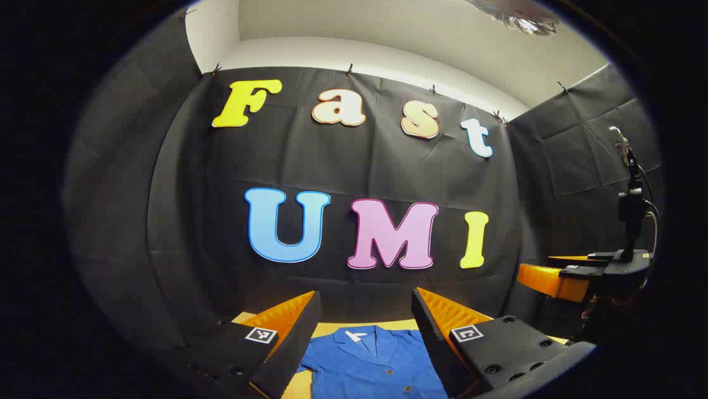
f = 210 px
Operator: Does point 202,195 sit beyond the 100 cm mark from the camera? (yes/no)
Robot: No
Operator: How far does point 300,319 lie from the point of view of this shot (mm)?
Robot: About 93 mm.
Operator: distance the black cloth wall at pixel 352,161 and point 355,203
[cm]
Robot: It's about 18.0 cm.
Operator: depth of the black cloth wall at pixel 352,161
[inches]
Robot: Looks like 29.6 in.
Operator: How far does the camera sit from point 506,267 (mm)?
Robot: Close to 786 mm.
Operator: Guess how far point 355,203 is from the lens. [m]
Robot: It's 0.742 m away.
